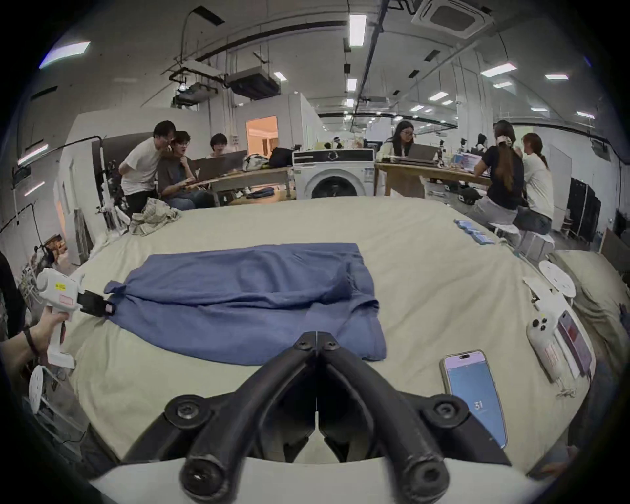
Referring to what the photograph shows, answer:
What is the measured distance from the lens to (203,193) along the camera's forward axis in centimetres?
157.7

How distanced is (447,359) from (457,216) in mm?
727

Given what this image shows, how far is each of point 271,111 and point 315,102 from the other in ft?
7.263

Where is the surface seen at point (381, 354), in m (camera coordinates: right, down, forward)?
(0.081, 0.125, 0.198)

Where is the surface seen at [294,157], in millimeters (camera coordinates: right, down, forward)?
(-150, -688, 1238)

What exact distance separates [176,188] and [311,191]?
129.9cm

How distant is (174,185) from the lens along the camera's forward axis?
1402 mm

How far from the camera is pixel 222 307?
0.282m

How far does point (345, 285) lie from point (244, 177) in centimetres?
136.5

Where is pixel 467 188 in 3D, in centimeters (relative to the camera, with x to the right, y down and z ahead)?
(307.4, -128.3, 280.8)

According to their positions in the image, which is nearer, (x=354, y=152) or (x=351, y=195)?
(x=354, y=152)

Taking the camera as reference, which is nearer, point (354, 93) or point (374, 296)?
point (374, 296)

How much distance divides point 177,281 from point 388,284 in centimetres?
45.1

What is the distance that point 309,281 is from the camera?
12.26 inches

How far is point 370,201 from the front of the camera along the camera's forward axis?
85.3cm

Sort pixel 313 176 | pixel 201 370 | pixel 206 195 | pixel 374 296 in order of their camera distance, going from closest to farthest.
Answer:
pixel 201 370
pixel 374 296
pixel 313 176
pixel 206 195

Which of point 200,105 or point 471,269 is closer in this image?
point 471,269

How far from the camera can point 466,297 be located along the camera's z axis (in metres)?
0.261

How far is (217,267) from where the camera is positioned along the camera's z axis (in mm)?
389

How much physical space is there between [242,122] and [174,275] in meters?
6.691

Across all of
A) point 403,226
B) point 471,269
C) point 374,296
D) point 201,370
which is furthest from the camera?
point 403,226

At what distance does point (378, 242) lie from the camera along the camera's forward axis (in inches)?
18.40

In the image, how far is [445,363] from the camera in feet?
0.552
